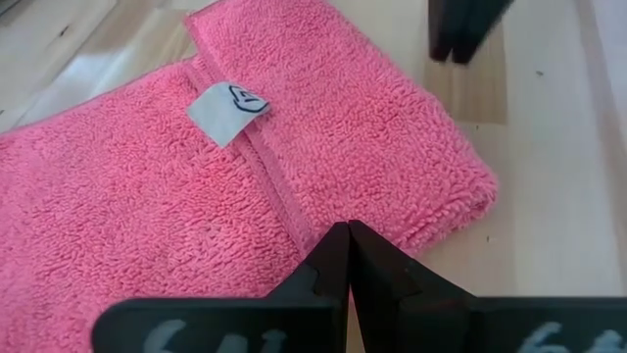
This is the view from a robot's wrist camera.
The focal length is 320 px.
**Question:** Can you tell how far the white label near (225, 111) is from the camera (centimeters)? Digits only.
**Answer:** 14.0

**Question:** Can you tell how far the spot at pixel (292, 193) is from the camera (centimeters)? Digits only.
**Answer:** 12.3

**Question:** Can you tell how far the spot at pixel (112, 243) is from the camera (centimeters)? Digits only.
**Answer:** 13.0

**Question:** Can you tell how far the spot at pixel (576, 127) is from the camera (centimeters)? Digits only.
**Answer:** 13.0

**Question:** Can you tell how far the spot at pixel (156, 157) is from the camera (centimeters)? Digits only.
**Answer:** 14.8

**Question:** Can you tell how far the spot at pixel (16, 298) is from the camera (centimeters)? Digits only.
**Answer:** 12.3

